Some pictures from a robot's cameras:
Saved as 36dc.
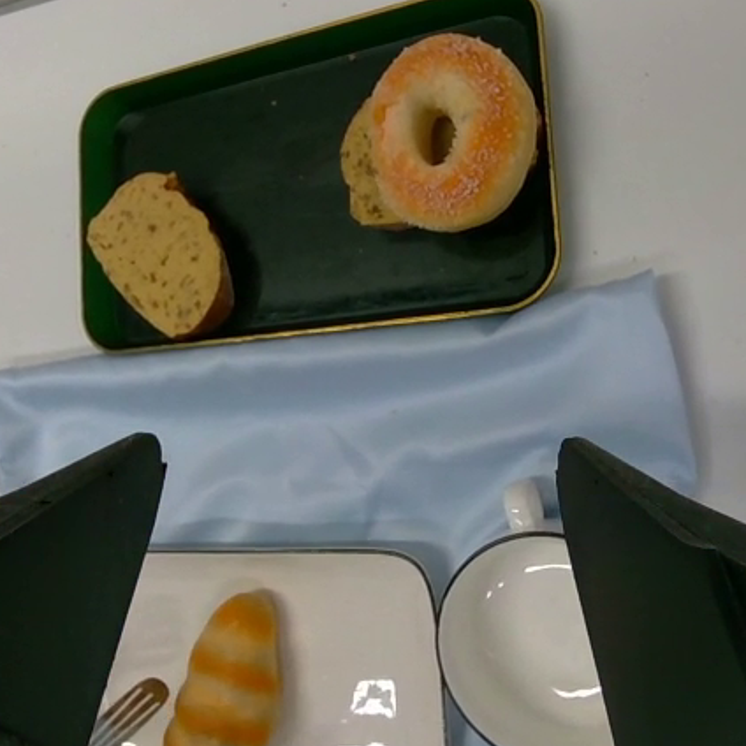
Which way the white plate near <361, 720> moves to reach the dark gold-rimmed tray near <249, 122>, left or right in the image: left.
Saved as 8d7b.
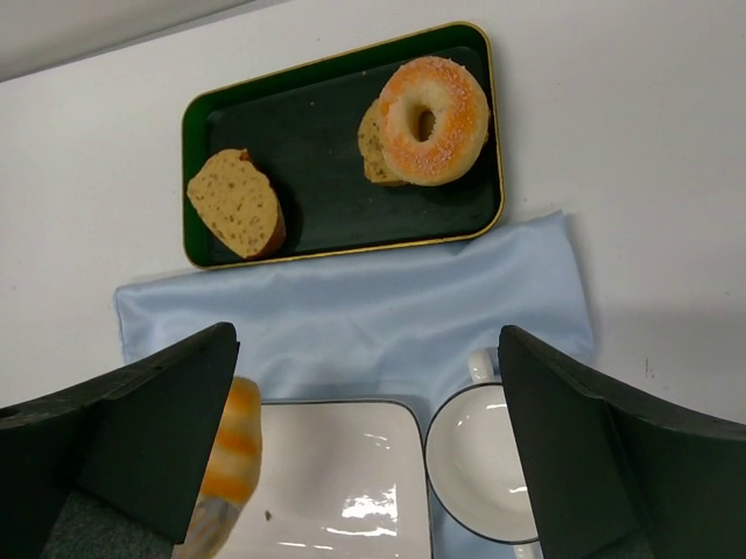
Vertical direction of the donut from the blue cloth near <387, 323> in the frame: up
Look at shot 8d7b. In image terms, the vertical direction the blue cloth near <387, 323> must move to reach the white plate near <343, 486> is down.
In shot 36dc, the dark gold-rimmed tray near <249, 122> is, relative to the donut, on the left.
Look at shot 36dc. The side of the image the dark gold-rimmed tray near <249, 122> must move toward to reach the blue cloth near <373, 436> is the right.
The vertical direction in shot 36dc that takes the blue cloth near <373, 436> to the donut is up.
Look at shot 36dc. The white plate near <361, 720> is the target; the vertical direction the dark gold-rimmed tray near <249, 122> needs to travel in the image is down.
